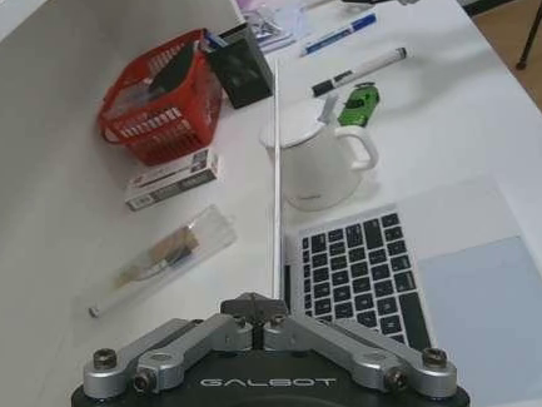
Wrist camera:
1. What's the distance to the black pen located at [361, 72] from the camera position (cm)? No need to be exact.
Close to 73 centimeters.
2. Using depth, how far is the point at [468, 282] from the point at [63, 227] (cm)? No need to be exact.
Approximately 49 centimeters.
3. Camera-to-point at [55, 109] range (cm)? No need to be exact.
Estimated at 69 centimeters.
